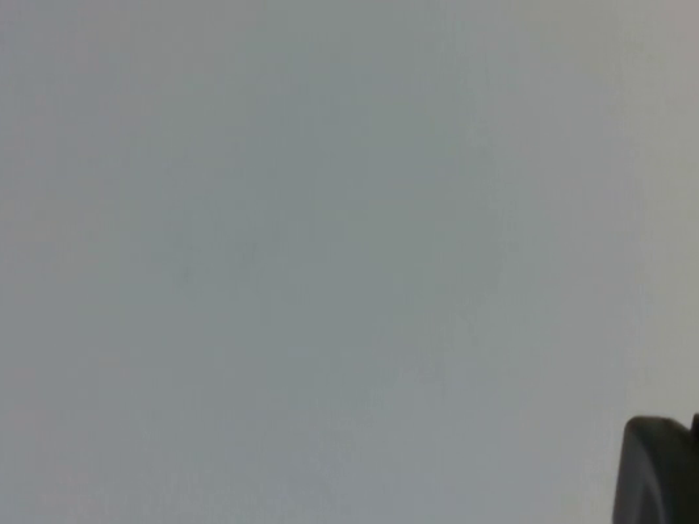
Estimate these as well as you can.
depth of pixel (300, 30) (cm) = 41.3
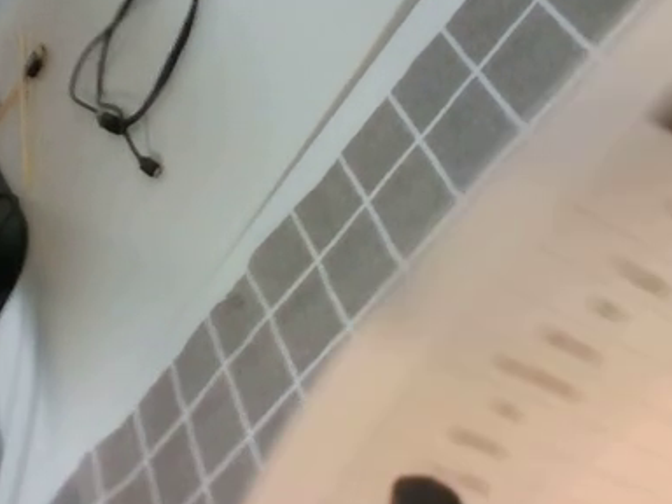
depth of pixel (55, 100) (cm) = 90.3
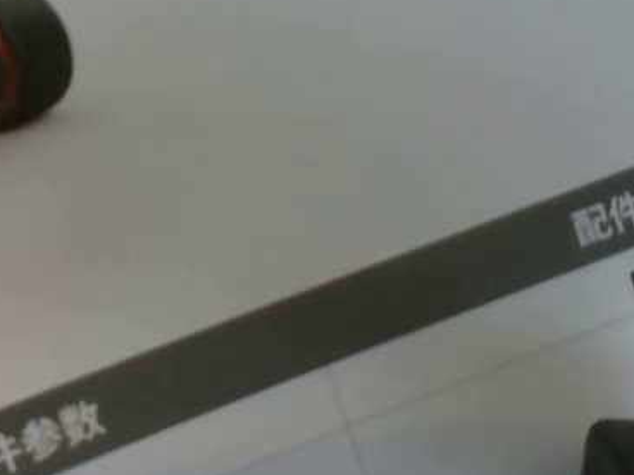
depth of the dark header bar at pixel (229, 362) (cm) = 10.7
